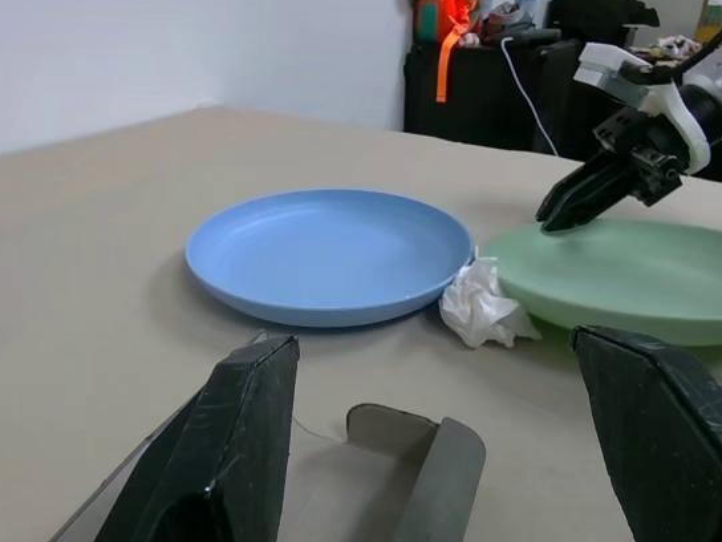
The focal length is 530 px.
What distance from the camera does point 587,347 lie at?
0.318 ft

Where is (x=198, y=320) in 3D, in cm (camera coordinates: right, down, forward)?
(-9.4, 2.9, 30.6)

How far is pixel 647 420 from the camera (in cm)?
7.3

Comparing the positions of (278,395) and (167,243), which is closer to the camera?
(278,395)

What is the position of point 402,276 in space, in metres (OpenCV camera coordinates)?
(0.028, 0.005, 0.345)

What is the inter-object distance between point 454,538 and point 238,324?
0.613 ft

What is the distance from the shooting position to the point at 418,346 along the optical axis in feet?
0.923

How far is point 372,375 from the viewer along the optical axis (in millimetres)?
260

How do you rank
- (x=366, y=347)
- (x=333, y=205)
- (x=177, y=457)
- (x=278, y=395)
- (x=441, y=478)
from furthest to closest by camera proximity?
1. (x=333, y=205)
2. (x=366, y=347)
3. (x=441, y=478)
4. (x=278, y=395)
5. (x=177, y=457)

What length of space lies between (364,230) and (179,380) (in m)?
0.202

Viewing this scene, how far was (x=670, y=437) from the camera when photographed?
67 millimetres

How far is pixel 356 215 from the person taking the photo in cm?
44.0

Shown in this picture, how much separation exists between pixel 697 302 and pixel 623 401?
0.292 metres

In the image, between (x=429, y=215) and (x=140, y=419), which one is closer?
(x=140, y=419)

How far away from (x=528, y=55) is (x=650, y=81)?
2.227 ft

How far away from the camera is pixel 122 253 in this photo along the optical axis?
383mm

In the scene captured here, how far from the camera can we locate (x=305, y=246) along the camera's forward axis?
0.388 metres

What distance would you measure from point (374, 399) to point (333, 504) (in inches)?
2.47

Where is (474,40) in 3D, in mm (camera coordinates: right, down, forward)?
(222, -451, 1024)

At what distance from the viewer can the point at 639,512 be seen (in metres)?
0.075

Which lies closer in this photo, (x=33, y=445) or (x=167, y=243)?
(x=33, y=445)

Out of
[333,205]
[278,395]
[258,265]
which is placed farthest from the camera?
[333,205]

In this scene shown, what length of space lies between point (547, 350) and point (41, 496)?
9.55 inches
